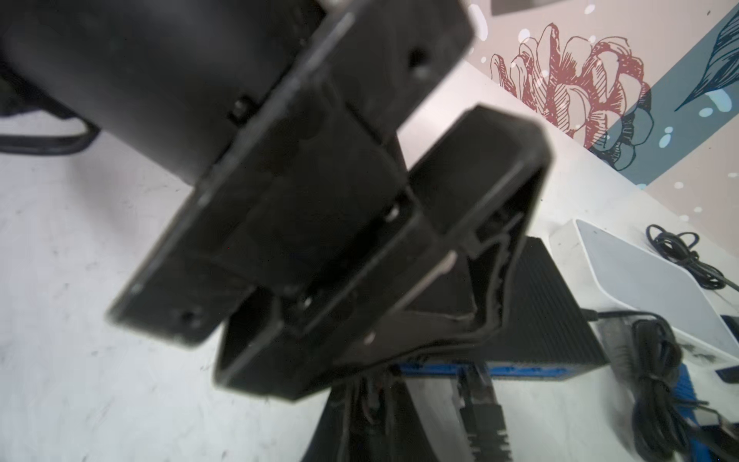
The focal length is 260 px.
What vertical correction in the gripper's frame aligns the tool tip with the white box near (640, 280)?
down 2.0 cm
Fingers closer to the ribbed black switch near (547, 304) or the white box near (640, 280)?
the ribbed black switch
